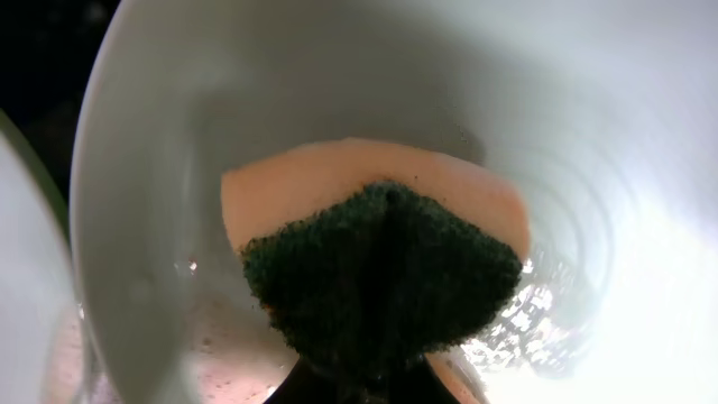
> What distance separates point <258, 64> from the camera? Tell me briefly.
About 8 centimeters from the camera.
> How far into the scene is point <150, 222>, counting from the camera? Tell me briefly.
I'd estimate 9 centimeters.
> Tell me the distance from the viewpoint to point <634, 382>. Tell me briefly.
I'd say 10 centimeters.
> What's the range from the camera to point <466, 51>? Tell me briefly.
8 centimeters, roughly.
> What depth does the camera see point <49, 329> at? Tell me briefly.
Roughly 10 centimeters.
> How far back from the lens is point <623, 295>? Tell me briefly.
I'd estimate 10 centimeters.
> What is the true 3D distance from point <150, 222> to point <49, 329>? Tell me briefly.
Just about 4 centimeters.
